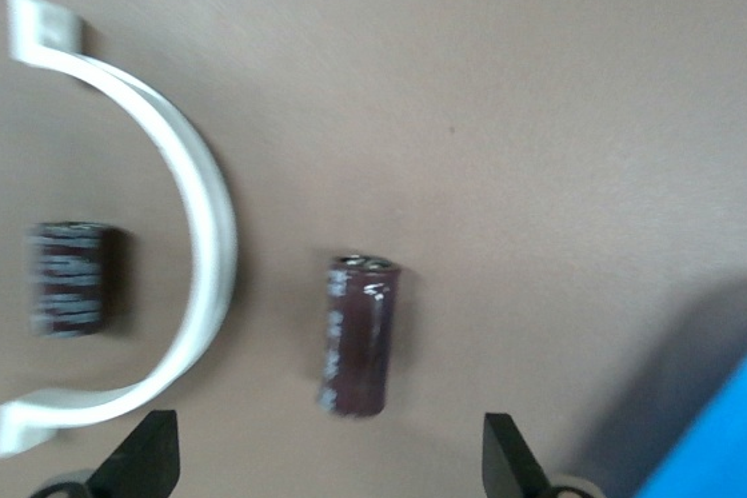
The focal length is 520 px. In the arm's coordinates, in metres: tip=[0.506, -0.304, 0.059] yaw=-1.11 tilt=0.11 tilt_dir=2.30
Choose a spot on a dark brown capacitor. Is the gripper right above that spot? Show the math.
Dark brown capacitor: at (362, 334)
Where the gripper would land: (348, 389)
Offset right in the image ≈ 0.005 m
Offset up in the image ≈ 0.022 m
Image right, in the arm's axes = (cos(yaw), sin(yaw)) = (cos(-1.11), sin(-1.11)) = (0.445, -0.896)
Image up, in the arm's axes = (-sin(yaw), cos(yaw)) = (0.896, 0.445)
Move = offset right × image right + offset up × image up = 0.005 × (0.445, -0.896) + 0.022 × (0.896, 0.445) = (0.022, 0.005) m
Target = tip + move = (0.506, -0.304) + (0.022, 0.005) = (0.528, -0.299) m
Distance to move = √(0.022² + 0.005²) = 0.023 m
Lined up (within 0.02 m)? 0.023 ≥ 0.02, so no
